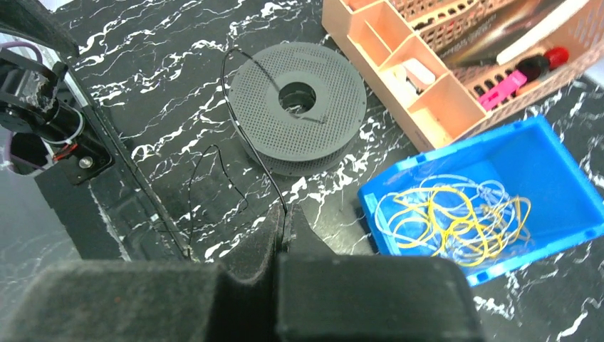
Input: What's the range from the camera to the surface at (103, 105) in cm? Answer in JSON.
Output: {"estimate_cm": 51.9}
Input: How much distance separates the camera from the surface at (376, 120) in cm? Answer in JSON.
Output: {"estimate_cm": 50.7}
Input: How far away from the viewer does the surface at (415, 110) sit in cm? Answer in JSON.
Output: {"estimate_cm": 49.8}
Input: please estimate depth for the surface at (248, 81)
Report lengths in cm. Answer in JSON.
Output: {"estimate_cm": 45.4}
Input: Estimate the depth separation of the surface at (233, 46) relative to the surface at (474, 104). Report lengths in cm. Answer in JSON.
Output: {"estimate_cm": 14.1}
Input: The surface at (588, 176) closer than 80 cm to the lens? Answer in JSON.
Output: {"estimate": true}
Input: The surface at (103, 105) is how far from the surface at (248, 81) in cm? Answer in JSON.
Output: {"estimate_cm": 26.7}
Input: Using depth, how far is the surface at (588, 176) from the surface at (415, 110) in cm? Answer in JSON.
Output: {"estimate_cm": 28.4}
